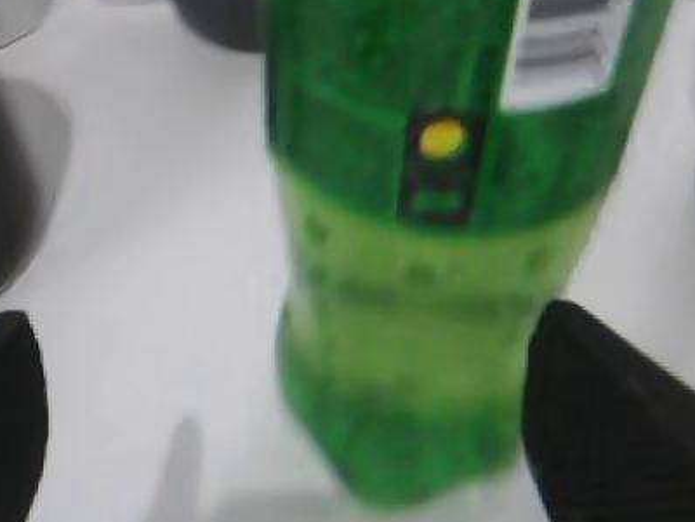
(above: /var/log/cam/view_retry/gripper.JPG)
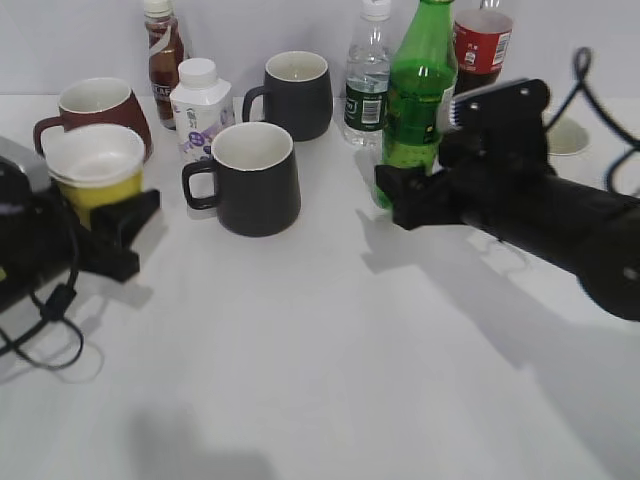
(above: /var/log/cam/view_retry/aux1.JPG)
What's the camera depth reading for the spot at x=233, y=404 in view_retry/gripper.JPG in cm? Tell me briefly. 19.8 centimetres or so.
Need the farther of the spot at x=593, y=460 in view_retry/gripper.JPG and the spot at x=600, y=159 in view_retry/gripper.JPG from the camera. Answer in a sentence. The farther one is the spot at x=600, y=159 in view_retry/gripper.JPG.
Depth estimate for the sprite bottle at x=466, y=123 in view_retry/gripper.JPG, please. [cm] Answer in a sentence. The camera is 11.0 centimetres from the sprite bottle at x=466, y=123 in view_retry/gripper.JPG.
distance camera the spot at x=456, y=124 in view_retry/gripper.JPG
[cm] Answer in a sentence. The depth is 11.0 centimetres.
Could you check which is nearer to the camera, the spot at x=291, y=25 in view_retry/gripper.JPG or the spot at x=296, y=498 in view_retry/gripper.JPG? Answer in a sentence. The spot at x=291, y=25 in view_retry/gripper.JPG is closest.
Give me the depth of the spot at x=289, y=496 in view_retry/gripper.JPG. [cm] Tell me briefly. 18.2 centimetres from the camera.
